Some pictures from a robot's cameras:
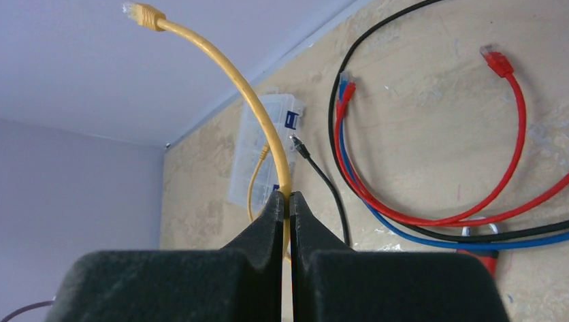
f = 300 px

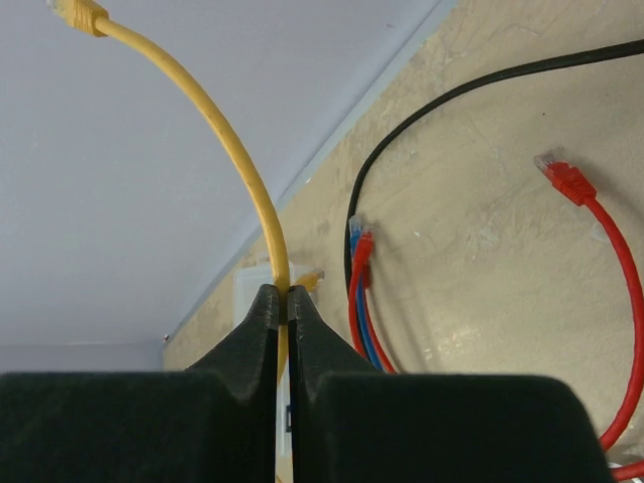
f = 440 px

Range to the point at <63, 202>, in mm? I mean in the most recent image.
496
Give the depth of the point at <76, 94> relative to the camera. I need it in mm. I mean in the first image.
692
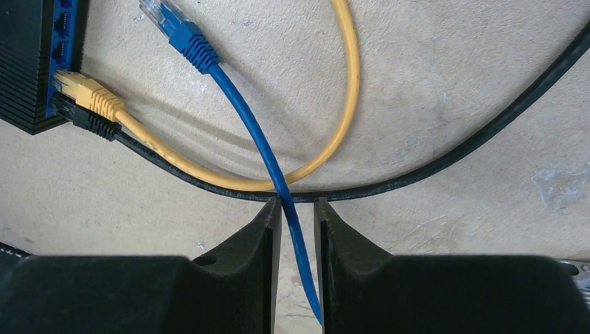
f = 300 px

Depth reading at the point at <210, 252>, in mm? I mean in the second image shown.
675
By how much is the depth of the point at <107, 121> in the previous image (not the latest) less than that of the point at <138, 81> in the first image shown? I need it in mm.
248
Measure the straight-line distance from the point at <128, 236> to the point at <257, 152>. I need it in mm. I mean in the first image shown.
635
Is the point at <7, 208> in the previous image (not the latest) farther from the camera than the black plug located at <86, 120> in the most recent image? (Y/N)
Y
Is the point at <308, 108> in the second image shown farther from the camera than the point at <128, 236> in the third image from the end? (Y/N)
N
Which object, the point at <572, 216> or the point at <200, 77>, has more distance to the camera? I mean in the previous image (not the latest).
point at <200, 77>
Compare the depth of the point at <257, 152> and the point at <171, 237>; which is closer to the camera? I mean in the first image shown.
point at <257, 152>
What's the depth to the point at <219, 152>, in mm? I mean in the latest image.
180
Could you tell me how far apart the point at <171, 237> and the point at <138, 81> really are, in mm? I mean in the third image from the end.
448
